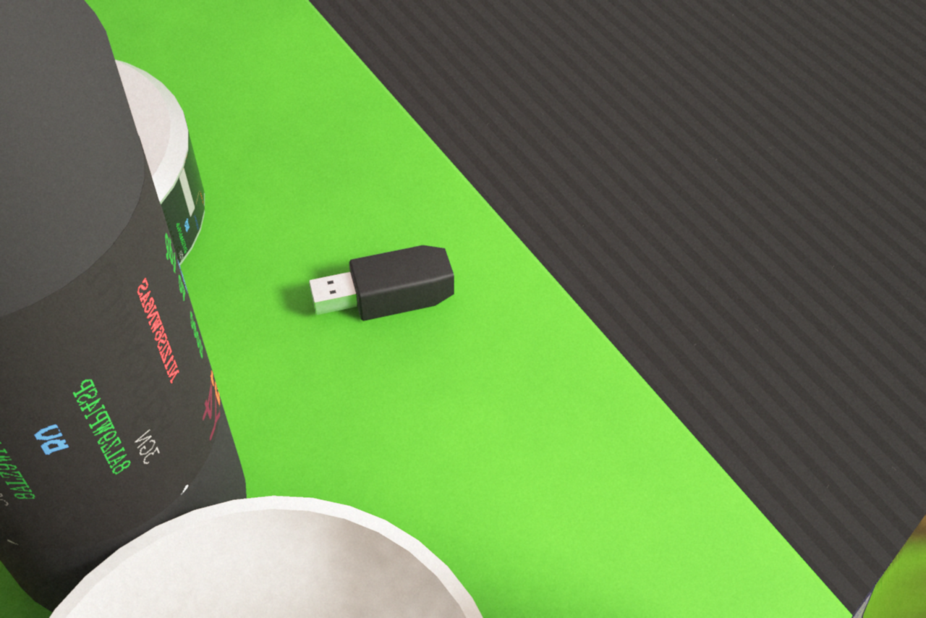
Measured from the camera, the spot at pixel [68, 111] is 16.1 cm away.
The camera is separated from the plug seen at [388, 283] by 30.7 cm.
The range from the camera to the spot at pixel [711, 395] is 119.8 cm.
